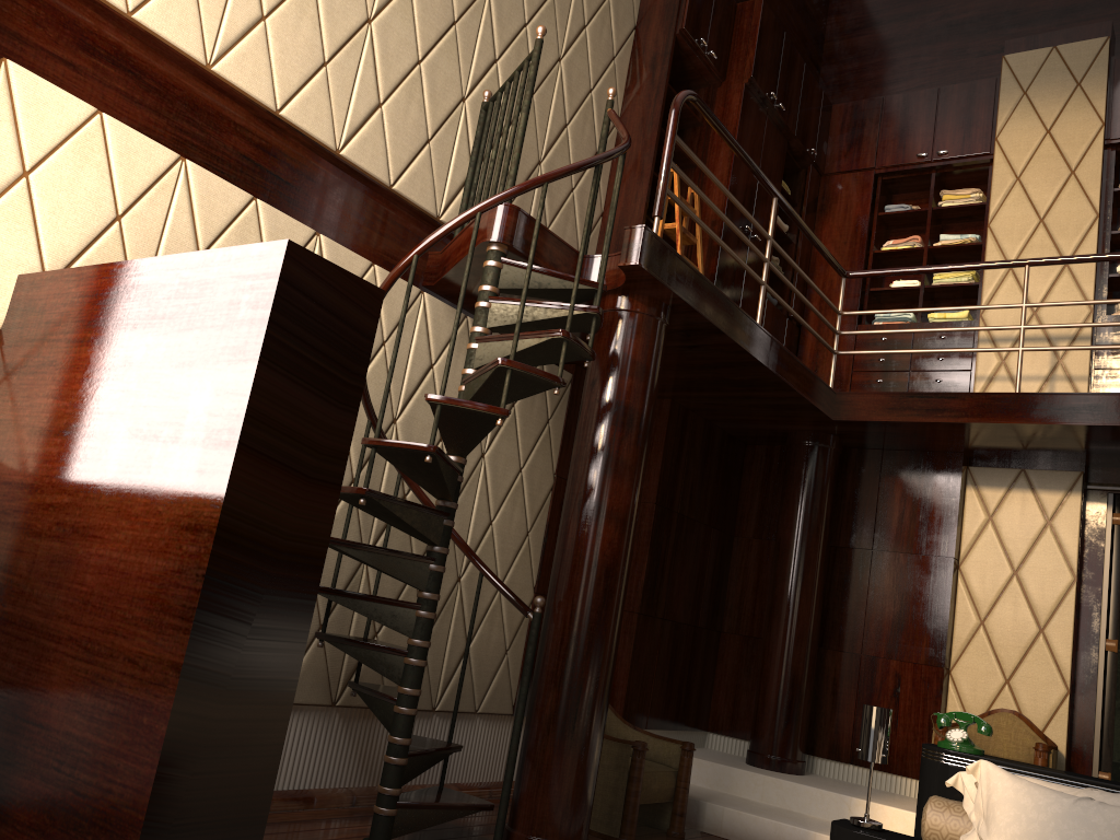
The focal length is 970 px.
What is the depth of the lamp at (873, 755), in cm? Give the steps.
Edge pixels: (876, 706), (865, 828)
Actual size ≈ 41.2 cm
Size in the image = sqrt((876 - 865)^2 + (828 - 706)^2) = 122 px
Distance = focal length * actual size / size in the image = 970 * 41.2 / 122 = 327.6 cm
